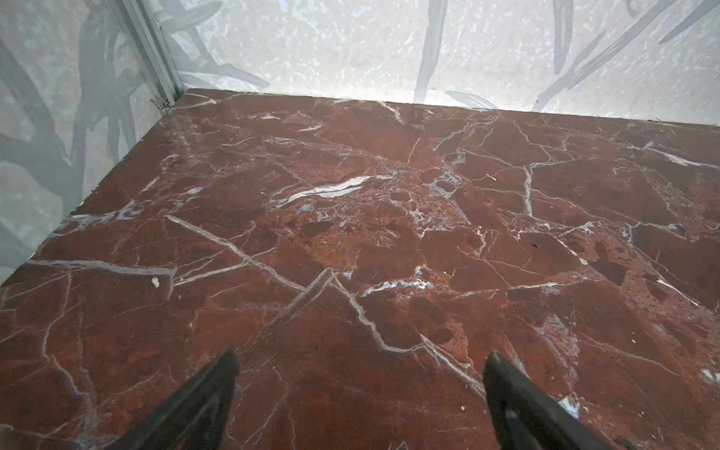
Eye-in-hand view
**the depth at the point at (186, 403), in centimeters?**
Looks like 7 cm.

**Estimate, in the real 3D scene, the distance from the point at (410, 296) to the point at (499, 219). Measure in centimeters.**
The distance is about 13 cm.

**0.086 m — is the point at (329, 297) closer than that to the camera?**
Nope

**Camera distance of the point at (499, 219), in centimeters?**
Roughly 24 cm.

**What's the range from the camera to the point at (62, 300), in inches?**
7 in or so.

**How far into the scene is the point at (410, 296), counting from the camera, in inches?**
Looks like 7 in.

